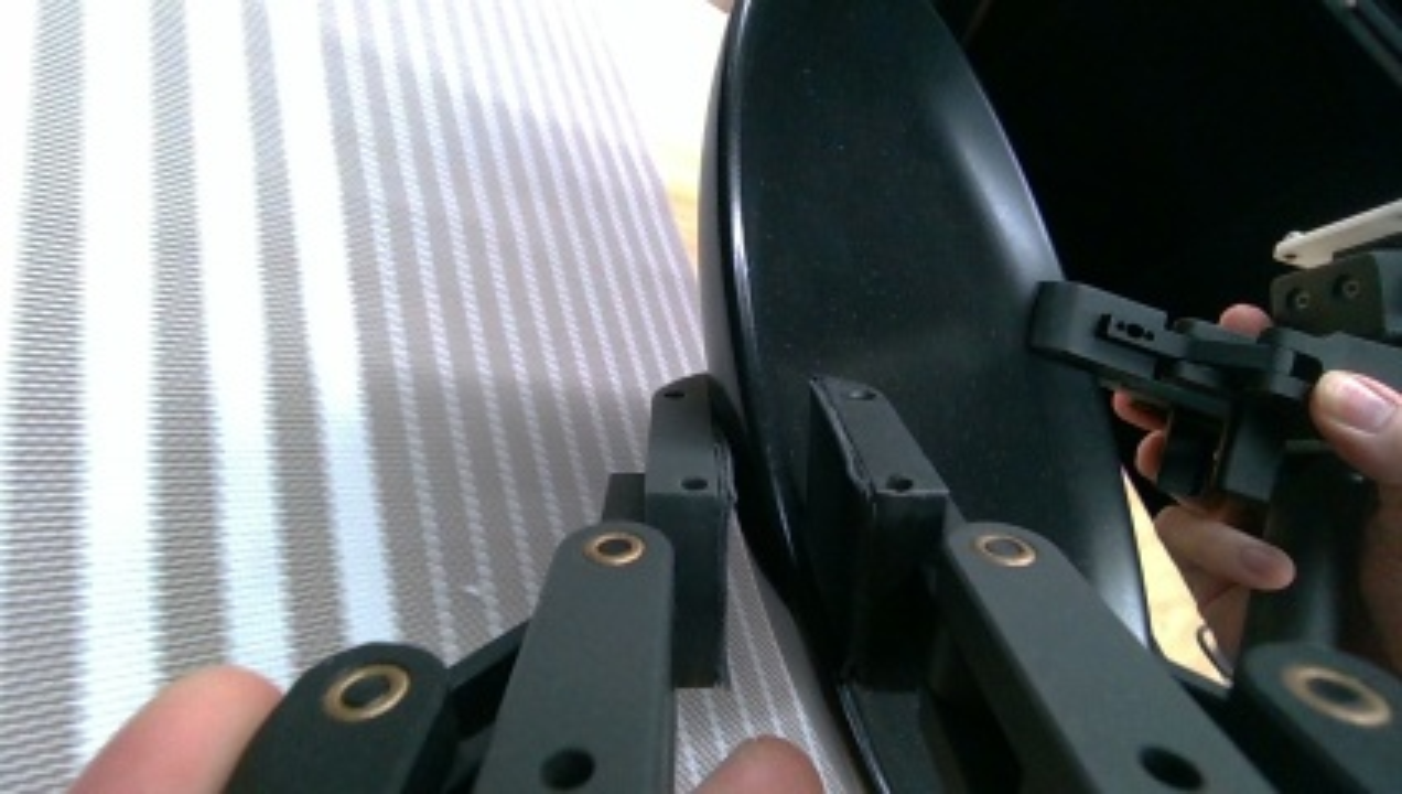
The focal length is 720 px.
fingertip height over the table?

About 10.6 cm

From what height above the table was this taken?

About 17.2 cm

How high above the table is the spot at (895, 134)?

About 11.5 cm

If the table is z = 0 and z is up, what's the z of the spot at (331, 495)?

About 0.0 cm

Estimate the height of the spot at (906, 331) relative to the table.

About 9.7 cm

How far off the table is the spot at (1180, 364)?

About 13.8 cm

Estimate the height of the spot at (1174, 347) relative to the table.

About 14.0 cm

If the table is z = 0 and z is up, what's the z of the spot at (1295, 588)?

About 13.3 cm

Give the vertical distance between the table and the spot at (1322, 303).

About 17.7 cm

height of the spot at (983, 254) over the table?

About 11.0 cm

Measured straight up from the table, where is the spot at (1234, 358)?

About 15.2 cm

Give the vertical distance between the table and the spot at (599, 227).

About 0.0 cm

